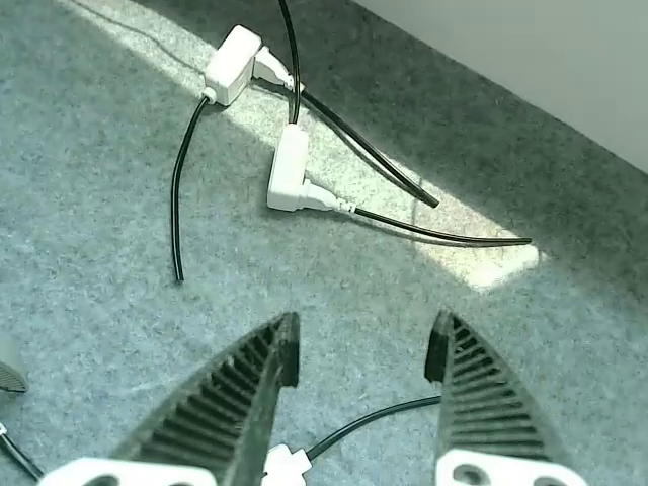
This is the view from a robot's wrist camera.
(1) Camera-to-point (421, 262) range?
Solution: The z-distance from the camera to point (421, 262) is 31.0 cm.
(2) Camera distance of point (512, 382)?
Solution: Relative to the camera, point (512, 382) sits at a depth of 9.7 cm.
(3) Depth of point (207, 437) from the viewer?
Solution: The z-distance from the camera to point (207, 437) is 8.4 cm.
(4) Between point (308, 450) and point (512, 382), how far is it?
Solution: Straight-line distance, point (512, 382) to point (308, 450): 20.2 cm.
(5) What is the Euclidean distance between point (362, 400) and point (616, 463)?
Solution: The distance of point (362, 400) from point (616, 463) is about 16.4 cm.
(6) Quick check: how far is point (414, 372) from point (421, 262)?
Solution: The vector from point (414, 372) to point (421, 262) has a length of 7.2 cm.
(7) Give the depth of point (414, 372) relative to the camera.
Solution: Point (414, 372) sits 28.9 cm from the camera.
